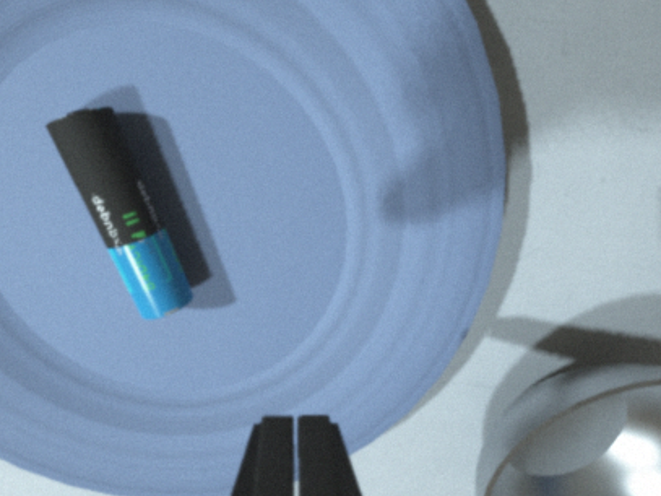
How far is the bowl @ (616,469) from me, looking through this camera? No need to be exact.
Roughly 8 inches from the viewpoint.
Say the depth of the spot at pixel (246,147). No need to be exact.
That's 6 inches.
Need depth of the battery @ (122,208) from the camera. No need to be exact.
About 5 inches.
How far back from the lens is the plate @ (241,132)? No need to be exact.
Maybe 6 inches.
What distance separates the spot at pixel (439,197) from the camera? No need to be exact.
Close to 6 inches.
